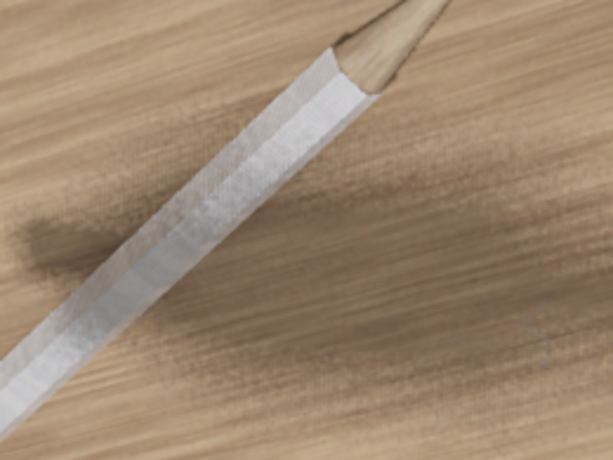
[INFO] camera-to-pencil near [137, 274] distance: 159 millimeters
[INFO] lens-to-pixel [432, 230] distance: 159 millimeters
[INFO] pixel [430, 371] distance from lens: 169 millimeters
